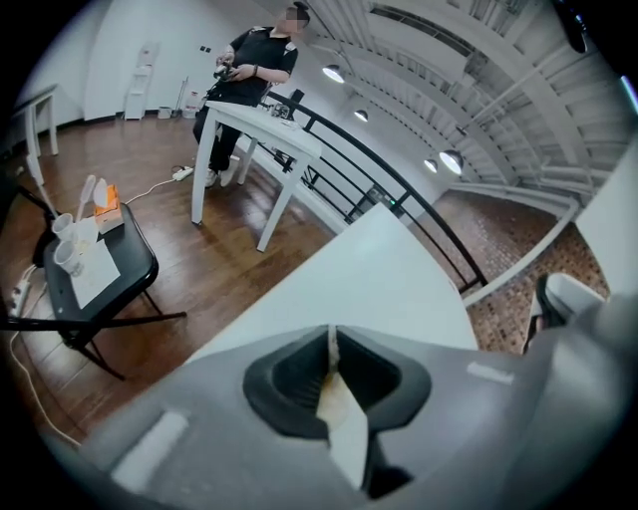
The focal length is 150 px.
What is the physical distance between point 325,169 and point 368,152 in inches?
149.19

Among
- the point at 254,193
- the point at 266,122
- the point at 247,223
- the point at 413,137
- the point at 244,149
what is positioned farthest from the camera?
the point at 413,137

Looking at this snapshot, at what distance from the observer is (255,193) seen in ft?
4.49

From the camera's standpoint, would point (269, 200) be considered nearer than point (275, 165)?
Yes

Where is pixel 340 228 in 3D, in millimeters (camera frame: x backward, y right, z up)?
(-1807, 194, 305)

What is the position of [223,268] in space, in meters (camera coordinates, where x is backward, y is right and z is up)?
(-0.779, -0.588, -0.087)

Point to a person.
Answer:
(249, 71)

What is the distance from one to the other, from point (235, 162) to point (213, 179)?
24.0 centimetres

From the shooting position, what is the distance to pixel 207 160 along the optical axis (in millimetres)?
584

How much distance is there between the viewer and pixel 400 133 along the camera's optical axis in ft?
13.22

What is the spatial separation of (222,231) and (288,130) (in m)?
0.76

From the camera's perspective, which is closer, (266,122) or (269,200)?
(266,122)

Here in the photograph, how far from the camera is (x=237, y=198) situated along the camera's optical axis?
1.18 meters

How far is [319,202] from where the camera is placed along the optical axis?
1794 millimetres

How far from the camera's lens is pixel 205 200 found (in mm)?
957

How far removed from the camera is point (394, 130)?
4.04 meters

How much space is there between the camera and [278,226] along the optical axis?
1275 millimetres

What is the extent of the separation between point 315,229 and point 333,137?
4771mm
